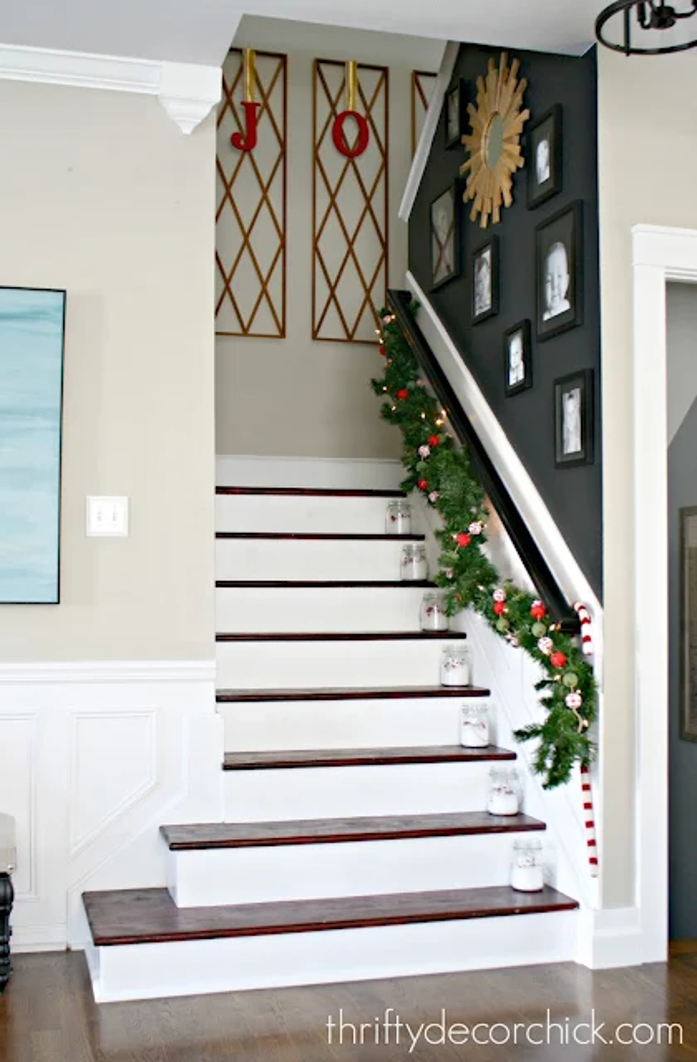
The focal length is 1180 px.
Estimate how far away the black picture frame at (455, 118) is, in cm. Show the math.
Opposite edges: (456, 81), (455, 146)
True span ≈ 24.7 cm
Span in pixels = √((456 − 455)² + (146 − 81)²) = 65 px
Distance from the camera = focal length × true span ÷ span in pixels = 1180 × 24.7 ÷ 65 = 448.4 cm
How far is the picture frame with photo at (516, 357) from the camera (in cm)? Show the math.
Opposite edges: (517, 324), (519, 392)
True span ≈ 22.7 cm
Span in pixels = √((519 − 517)² + (392 − 324)²) = 68 px
Distance from the camera = focal length × true span ÷ span in pixels = 1180 × 22.7 ÷ 68 = 393.9 cm
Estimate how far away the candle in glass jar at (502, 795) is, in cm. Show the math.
Opposite edges: (504, 766), (504, 817)
True span ≈ 15.6 cm
Span in pixels = 817 − 766 = 51 px
Distance from the camera = focal length × true span ÷ span in pixels = 1180 × 15.6 ÷ 51 = 360.9 cm
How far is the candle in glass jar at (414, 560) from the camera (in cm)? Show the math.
Opposite edges: (414, 543), (414, 581)
True span ≈ 14.5 cm
Span in pixels = 581 − 543 = 38 px
Distance from the camera = focal length × true span ÷ span in pixels = 1180 × 14.5 ÷ 38 = 450.3 cm
